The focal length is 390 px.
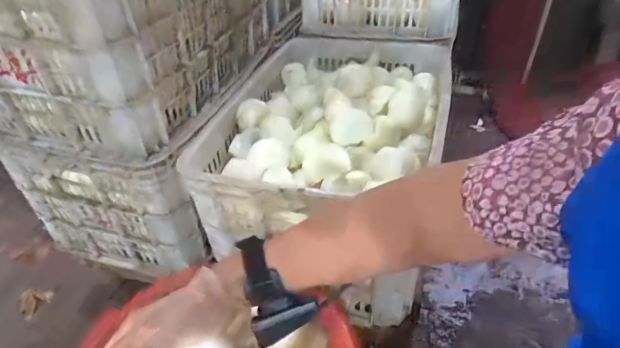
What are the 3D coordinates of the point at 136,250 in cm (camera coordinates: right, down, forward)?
(-31.1, 13.7, 69.8)

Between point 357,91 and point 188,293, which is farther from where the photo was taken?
point 357,91

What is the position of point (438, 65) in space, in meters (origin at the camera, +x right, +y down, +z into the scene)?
(0.264, -0.223, 0.803)

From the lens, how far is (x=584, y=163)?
0.207 metres

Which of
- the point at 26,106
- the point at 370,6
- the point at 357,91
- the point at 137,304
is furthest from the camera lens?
the point at 370,6

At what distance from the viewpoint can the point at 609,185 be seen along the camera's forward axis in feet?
0.622

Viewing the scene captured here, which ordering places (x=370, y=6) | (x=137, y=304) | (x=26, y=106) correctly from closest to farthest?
(x=137, y=304), (x=26, y=106), (x=370, y=6)

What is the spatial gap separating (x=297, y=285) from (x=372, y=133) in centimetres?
34.7

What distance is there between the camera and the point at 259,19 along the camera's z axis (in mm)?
734

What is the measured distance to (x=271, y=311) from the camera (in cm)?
38.0

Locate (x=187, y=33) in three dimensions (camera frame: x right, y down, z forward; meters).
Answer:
(-0.179, -0.205, 0.568)

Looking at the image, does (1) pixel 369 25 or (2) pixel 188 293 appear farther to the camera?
(1) pixel 369 25

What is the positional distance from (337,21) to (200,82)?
35.8 centimetres

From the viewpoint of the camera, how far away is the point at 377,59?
81.8 cm

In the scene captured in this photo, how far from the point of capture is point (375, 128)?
645mm

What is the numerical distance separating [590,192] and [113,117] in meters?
0.513

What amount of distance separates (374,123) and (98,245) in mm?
549

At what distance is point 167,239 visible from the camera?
659 millimetres

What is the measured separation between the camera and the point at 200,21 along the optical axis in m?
0.588

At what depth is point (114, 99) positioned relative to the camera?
1.626ft

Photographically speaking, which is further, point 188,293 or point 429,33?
point 429,33

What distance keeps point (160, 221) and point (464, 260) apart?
486mm

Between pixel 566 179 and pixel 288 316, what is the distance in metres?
0.273
